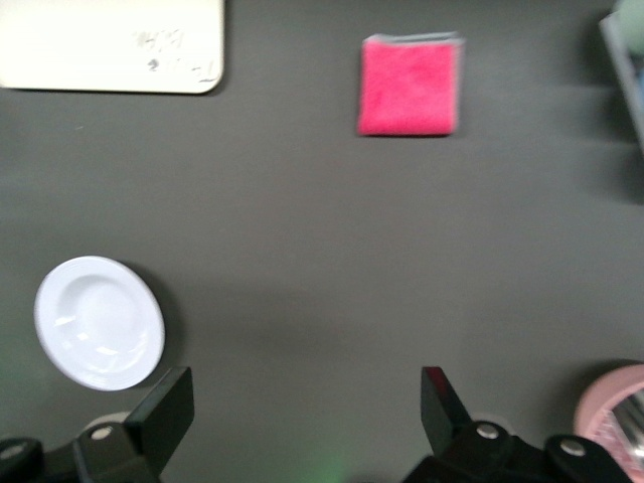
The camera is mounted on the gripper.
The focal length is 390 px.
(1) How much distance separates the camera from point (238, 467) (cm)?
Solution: 64.9 centimeters
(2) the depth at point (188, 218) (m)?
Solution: 0.588 meters
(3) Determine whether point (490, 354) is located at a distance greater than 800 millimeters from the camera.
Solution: No
